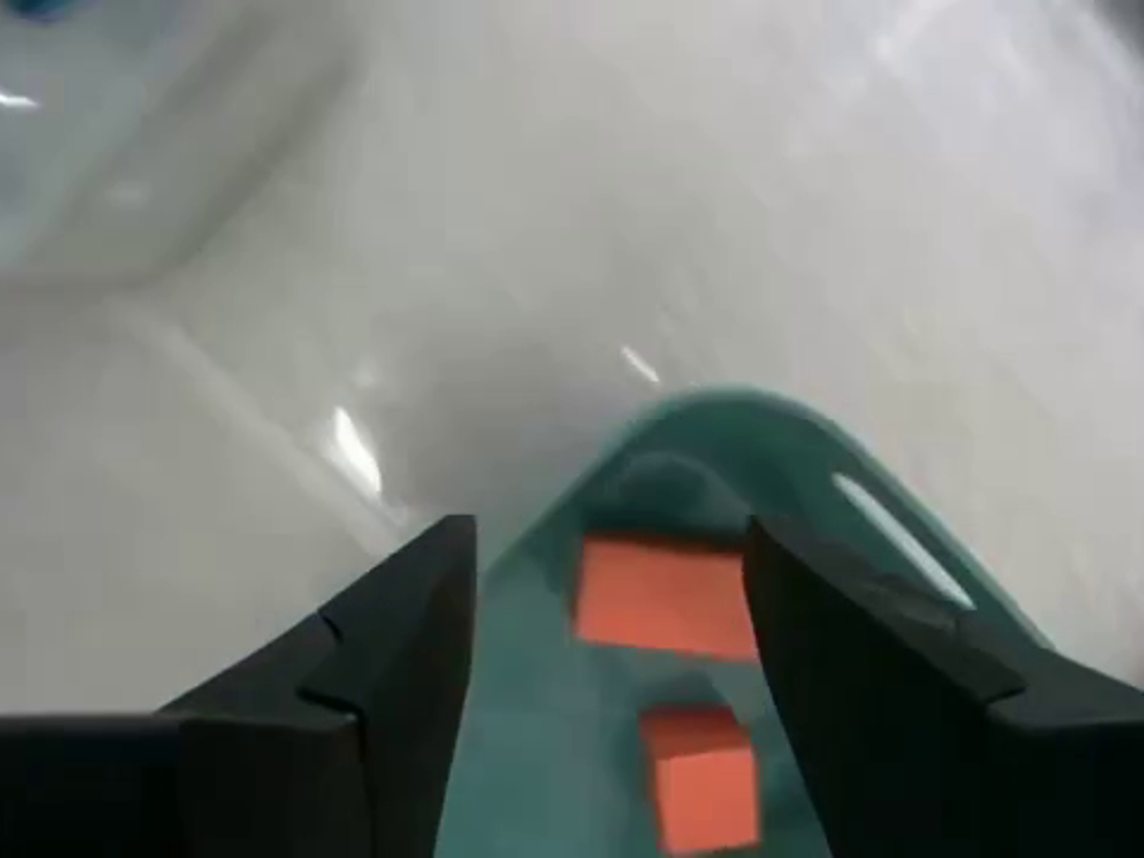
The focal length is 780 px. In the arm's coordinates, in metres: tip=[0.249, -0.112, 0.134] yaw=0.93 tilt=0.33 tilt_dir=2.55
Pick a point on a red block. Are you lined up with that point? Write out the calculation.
Red block: pixel (663, 594)
Spot straight below the gripper: (596, 470)
Error right in the picture ≈ 0.018 m
Error up in the picture ≈ -0.033 m
Picture right, in the arm's axes = (cos(yaw), sin(yaw)) = (cos(0.93), sin(0.93)) = (0.598, 0.802)
Picture up, in the arm's axes = (-sin(yaw), cos(yaw)) = (-0.802, 0.598)
Move = error right × picture right + error up × picture up = 0.018 × (0.598, 0.802) + (-0.033) × (-0.802, 0.598) = (0.037, -0.005) m
Target = tip + move = (0.249, -0.112) + (0.037, -0.005) = (0.286, -0.117) m
Length of the move = √(0.037² + (-0.005)²) = 0.037 m
Lined up (within 0.02 m)? 0.037 ≥ 0.02, so no
